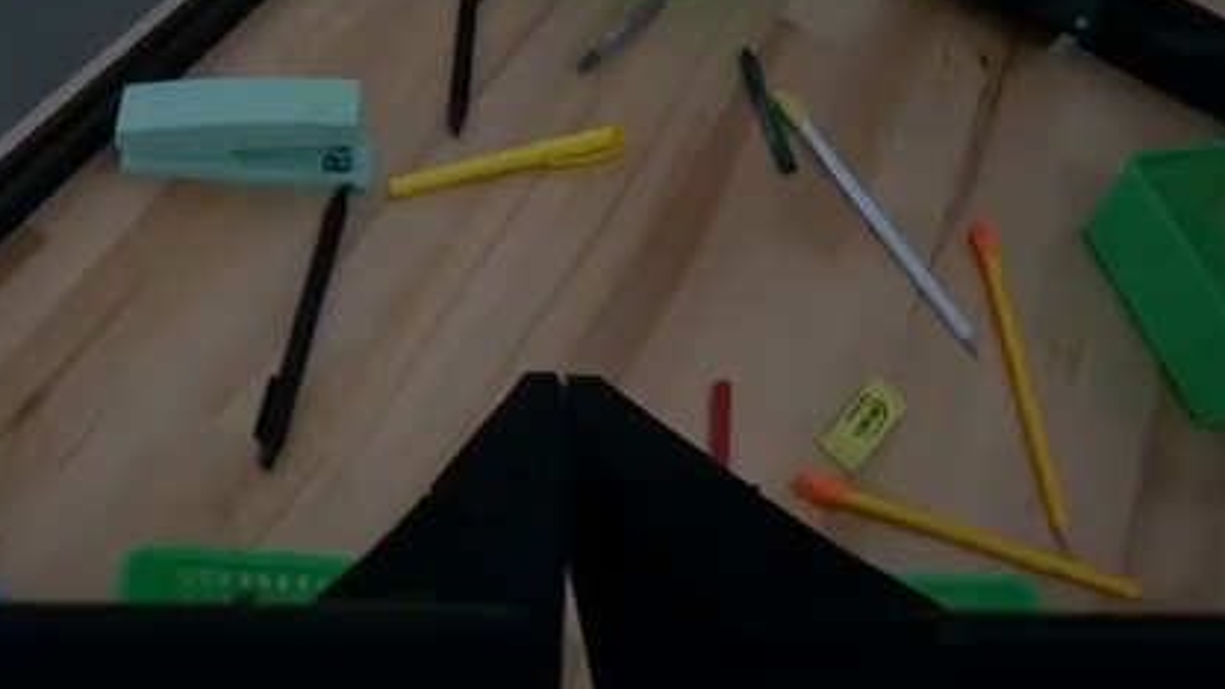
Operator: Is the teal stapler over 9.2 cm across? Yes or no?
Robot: no
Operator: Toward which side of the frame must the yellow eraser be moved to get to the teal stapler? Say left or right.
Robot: left
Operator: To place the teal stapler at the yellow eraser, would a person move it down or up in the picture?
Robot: down
